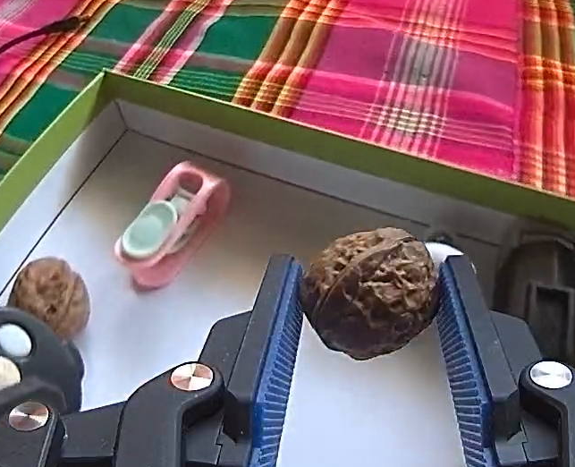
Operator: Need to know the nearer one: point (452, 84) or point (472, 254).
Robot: Point (472, 254).
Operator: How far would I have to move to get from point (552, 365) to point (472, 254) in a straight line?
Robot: Straight line: 10.7 cm.
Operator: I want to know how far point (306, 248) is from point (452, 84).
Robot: Just about 10.3 cm.
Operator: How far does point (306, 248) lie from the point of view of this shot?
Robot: Estimated at 19.4 cm.
